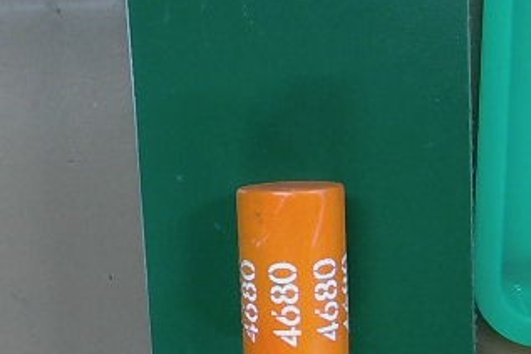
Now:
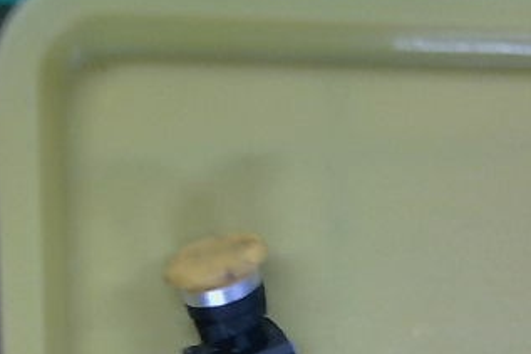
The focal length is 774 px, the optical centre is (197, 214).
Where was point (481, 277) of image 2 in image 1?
out of view
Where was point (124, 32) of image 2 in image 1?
out of view
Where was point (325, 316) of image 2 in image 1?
out of view
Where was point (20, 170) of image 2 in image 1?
out of view
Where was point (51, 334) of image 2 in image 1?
out of view
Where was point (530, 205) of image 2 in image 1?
out of view
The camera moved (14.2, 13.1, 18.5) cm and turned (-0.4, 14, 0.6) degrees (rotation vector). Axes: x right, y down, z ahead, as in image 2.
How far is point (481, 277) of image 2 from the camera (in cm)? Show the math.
Same point in image 1: out of view, so can't triangulate
Depth ≈ 31.9 cm
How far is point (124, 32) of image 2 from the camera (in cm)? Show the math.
Same point in image 1: out of view, so can't triangulate
Depth ≈ 26.1 cm
